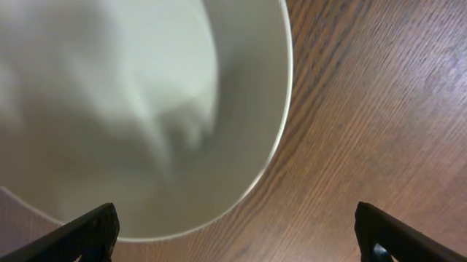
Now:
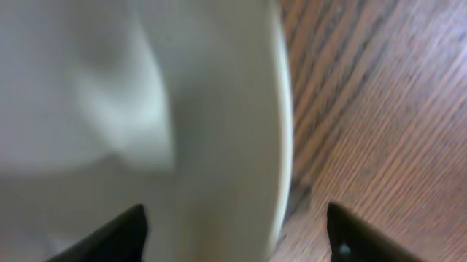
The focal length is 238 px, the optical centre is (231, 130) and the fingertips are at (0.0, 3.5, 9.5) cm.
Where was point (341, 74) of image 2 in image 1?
[323, 62]
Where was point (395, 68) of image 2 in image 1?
[355, 58]
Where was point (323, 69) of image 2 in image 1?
[313, 58]
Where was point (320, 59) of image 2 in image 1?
[311, 52]
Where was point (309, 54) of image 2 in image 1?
[305, 49]
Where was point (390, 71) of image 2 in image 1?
[352, 60]
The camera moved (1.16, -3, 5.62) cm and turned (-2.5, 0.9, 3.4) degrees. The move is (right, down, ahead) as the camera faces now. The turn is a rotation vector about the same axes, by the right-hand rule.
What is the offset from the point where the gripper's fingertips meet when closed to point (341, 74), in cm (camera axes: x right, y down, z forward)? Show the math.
Same point in image 1: (323, 62)
Lens distortion: small
With the camera's turn undone = (323, 62) rotated by (2.5, -0.9, -3.4) degrees = (315, 46)
Shift in y = 46 - 74 = -28 px
Pixels from centre = 46 - 130 = -84 px
Depth = (focal length * move down - pixels from centre * move ahead) / shift = (238 * (-3) - (-84) * 5.62) / (-28) = (-714 - (-472.08)) / (-28) = -241.92 / (-28) = 8.6 cm
Right of the camera = (x - centre x) * depth / focal length = (341 - 231) * 8.6 / 238 = 4.0 cm
Down from the camera = (y - centre y) * depth / focal length = (74 - 130) * 8.6 / 238 = -2.0 cm
Offset = (right, down, depth) - fingertips = (4.0, -2.0, 8.6) - (0.0, 3.5, 9.5) = (4.0, -5.5, -0.9) cm
Would closing now pinch that exact spot? no
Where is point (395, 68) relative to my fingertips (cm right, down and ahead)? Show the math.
Same point in image 1: (355, 58)
Lens distortion: small
With the camera's turn undone = (355, 58) rotated by (2.5, -0.9, -3.4) degrees = (347, 40)
Shift in x = 347 - 395 = -48 px
Pixels from centre = 347 - 231 = 116 px
Depth = (focal length * move right - pixels from centre * move ahead) / shift = (238 * 1.16 - 116 * 5.62) / (-48) = (276.08 - 651.92) / (-48) = -375.84 / (-48) = 7.8 cm
Right of the camera = (x - centre x) * depth / focal length = (395 - 231) * 7.8 / 238 = 5.4 cm
Down from the camera = (y - centre y) * depth / focal length = (68 - 130) * 7.8 / 238 = -2.0 cm
Offset = (right, down, depth) - fingertips = (5.4, -2.0, 7.8) - (0.0, 3.5, 9.5) = (5.4, -5.5, -1.7) cm
Would closing now pinch that exact spot? no
